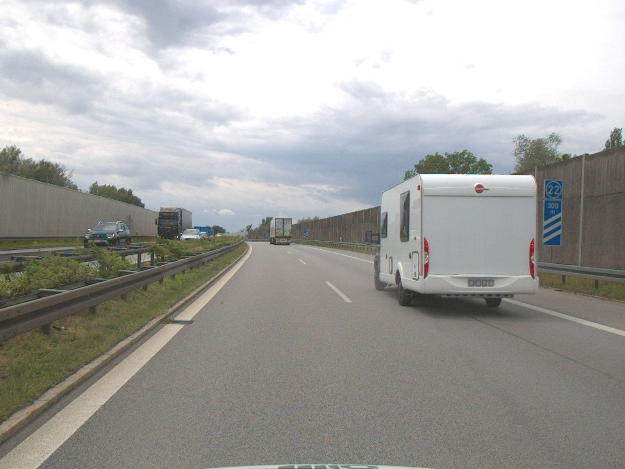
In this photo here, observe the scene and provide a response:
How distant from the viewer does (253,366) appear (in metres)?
7.29

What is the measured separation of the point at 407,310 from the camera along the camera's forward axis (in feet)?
41.5

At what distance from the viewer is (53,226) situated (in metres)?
50.1

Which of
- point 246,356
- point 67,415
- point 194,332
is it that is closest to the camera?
point 67,415

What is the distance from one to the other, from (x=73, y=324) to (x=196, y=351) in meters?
1.91

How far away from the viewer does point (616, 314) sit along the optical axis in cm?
1270

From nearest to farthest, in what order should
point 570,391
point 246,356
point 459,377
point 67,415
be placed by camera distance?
point 67,415 → point 570,391 → point 459,377 → point 246,356

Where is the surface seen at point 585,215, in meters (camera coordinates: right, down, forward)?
(9.44, -0.62, 22.09)

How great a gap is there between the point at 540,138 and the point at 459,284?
5887cm

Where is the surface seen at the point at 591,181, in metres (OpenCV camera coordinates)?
(9.50, -1.73, 21.79)

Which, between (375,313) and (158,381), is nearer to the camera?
(158,381)

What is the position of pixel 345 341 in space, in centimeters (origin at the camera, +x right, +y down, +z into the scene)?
(47, 145, 897)

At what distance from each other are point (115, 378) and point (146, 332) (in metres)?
2.79

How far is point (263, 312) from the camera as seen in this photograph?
1218cm

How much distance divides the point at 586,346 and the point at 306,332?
157 inches

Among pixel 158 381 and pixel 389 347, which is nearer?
pixel 158 381

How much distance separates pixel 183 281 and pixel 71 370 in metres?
9.69

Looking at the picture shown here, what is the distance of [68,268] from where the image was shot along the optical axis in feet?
31.9

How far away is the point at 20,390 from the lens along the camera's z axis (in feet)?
17.8

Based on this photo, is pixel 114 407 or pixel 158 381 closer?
pixel 114 407

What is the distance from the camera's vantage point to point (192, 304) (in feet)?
43.9

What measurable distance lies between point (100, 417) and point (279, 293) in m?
10.8

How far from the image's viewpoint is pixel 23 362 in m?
5.95
